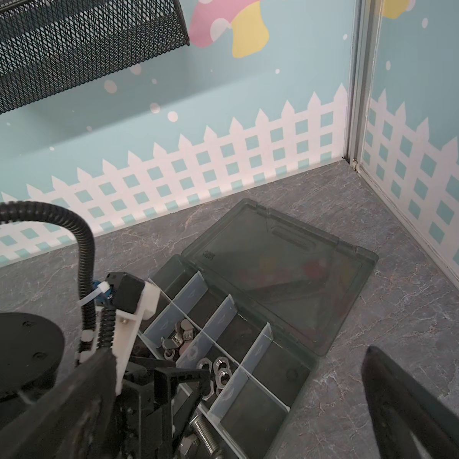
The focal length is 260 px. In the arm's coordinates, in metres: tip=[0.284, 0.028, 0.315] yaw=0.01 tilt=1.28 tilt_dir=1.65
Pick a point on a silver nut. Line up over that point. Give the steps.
Silver nut: at (220, 364)
Going straight down, the gripper lands: below the picture
Offset right in the picture ≈ -0.094 m
Offset up in the picture ≈ 0.103 m
Picture right, in the arm's axes = (cos(yaw), sin(yaw)) = (cos(0.01), sin(0.01)) = (1.000, 0.010)
Picture up, in the arm's axes = (-sin(yaw), cos(yaw)) = (-0.010, 1.000)
Move = offset right × picture right + offset up × picture up = -0.094 × (1.000, 0.010) + 0.103 × (-0.010, 1.000) = (-0.095, 0.102) m
Goal = tip + move = (0.284, 0.028) + (-0.095, 0.102) = (0.189, 0.130) m
Distance to move = √((-0.095)² + 0.102²) = 0.139 m
Lined up already (within 0.02 m)? 0.139 ≥ 0.02, so no
